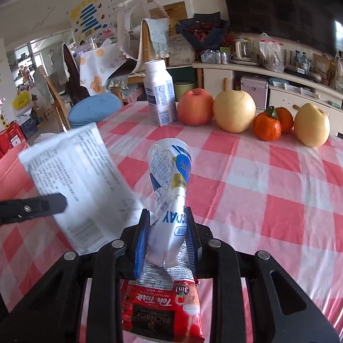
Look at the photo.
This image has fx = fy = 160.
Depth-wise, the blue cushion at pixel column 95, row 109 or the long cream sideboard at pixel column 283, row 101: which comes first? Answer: The blue cushion is the nearer one.
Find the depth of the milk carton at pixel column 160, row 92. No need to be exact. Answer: Estimated at 28 centimeters.
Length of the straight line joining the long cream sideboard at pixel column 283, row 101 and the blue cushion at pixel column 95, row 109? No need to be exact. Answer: Looks like 126 centimeters.
